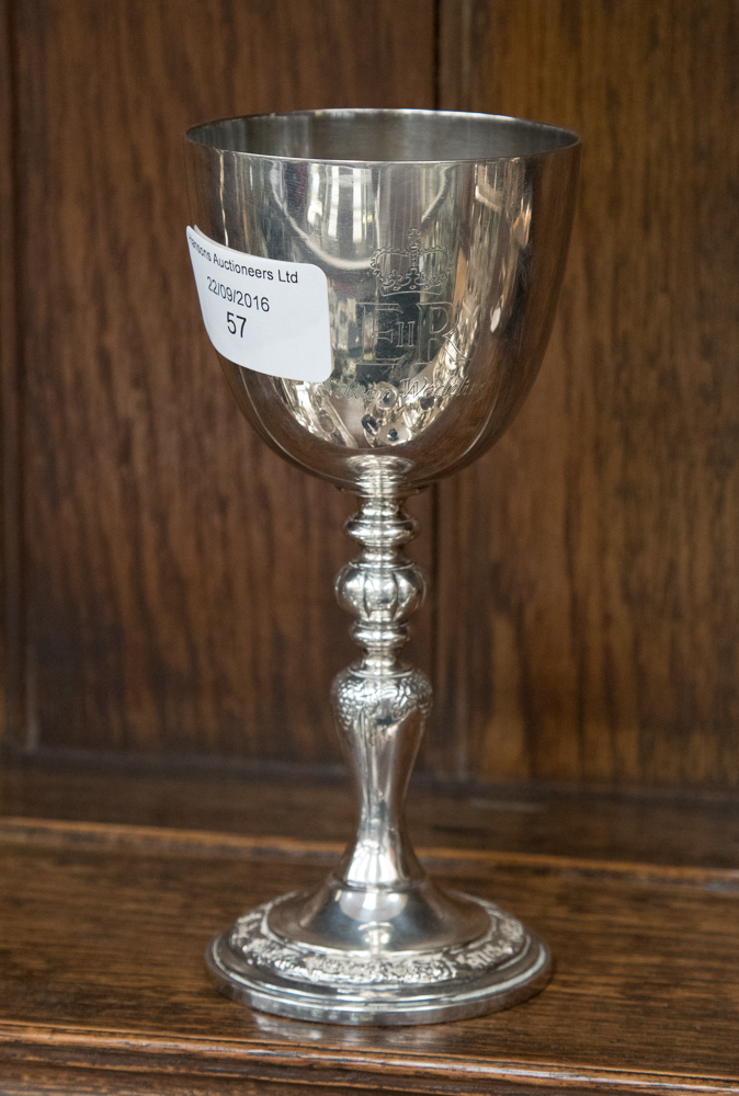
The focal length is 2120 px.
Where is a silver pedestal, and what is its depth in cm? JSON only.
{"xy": [377, 874], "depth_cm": 40.7}
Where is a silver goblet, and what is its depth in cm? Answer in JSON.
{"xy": [383, 440], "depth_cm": 38.1}
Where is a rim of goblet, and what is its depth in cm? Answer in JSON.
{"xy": [390, 114], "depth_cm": 42.4}
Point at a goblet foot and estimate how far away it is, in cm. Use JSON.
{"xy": [376, 971], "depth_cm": 39.3}
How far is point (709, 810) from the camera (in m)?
0.493
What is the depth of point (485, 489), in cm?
49.2
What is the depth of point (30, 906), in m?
0.437
